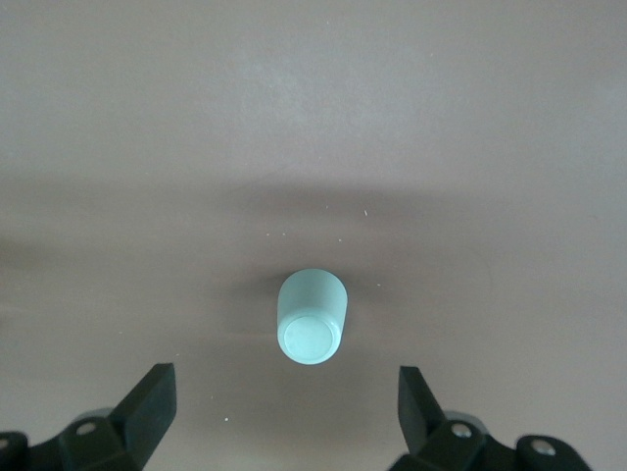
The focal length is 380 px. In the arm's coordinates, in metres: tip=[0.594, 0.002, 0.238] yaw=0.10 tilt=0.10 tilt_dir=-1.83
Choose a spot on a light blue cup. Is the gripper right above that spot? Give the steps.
Light blue cup: pixel (312, 296)
Where the gripper would land: (311, 245)
Offset right in the picture ~ 0.002 m
Offset up in the picture ~ -0.035 m
Picture right, in the arm's axes = (cos(yaw), sin(yaw)) = (cos(0.10), sin(0.10)) = (0.995, 0.100)
Picture up, in the arm's axes = (-sin(yaw), cos(yaw)) = (-0.100, 0.995)
Move = offset right * picture right + offset up * picture up = 0.002 * (0.995, 0.100) + (-0.035) * (-0.100, 0.995) = (0.005, -0.035) m
Target = tip + move = (0.594, 0.002) + (0.005, -0.035) = (0.599, -0.033) m
Length of the move = sqrt(0.005**2 + (-0.035)**2) = 0.035 m
Lined up (within 0.02 m)? 0.035 >= 0.02, so no
